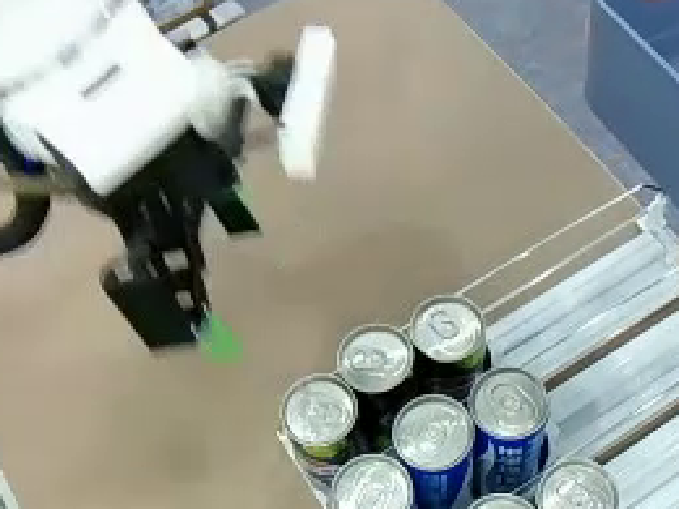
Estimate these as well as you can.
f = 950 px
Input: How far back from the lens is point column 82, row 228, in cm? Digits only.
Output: 88.6
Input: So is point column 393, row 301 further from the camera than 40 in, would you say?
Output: No
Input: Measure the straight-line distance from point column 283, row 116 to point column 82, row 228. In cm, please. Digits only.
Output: 50.2
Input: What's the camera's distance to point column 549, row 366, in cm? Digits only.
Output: 73.7
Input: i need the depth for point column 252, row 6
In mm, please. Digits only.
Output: 2264
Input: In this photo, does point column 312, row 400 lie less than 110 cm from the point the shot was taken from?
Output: Yes
